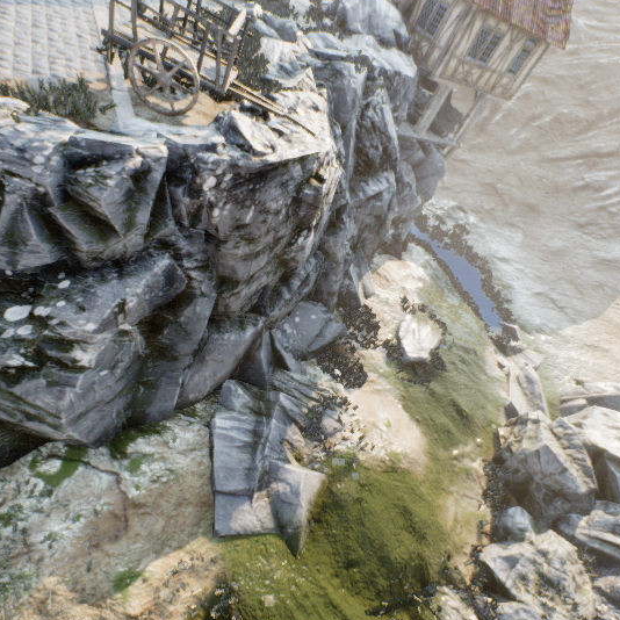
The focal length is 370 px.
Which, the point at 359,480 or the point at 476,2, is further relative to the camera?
the point at 476,2

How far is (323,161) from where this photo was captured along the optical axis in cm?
786

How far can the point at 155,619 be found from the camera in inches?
297

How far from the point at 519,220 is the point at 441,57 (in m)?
20.1

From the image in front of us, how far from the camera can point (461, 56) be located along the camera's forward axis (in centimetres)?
1778

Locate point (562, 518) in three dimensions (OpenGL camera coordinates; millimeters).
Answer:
(9212, -7597, -13649)

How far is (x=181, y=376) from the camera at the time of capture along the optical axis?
9.11 meters

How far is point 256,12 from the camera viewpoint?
11624mm

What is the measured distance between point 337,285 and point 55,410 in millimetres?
9590

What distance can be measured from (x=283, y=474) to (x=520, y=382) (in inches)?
596

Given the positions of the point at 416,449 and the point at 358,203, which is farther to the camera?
the point at 358,203

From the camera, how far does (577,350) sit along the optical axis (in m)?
23.8

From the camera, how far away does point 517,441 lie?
49.5 feet

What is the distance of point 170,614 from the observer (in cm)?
765

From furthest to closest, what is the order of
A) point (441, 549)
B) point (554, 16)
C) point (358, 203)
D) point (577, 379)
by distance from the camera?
point (577, 379) > point (554, 16) > point (358, 203) > point (441, 549)

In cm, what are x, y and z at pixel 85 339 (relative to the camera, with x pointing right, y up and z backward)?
(-373, -49, -616)

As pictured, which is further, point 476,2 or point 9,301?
point 476,2

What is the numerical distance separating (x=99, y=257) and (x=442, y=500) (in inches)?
503

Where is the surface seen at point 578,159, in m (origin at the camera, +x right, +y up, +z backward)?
(26.82, 15.04, -37.08)

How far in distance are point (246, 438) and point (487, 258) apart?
2532 centimetres

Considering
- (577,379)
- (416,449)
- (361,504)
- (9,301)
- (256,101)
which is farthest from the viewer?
(577,379)

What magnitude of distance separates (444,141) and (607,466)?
18347 mm

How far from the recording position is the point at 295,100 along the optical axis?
8022 millimetres
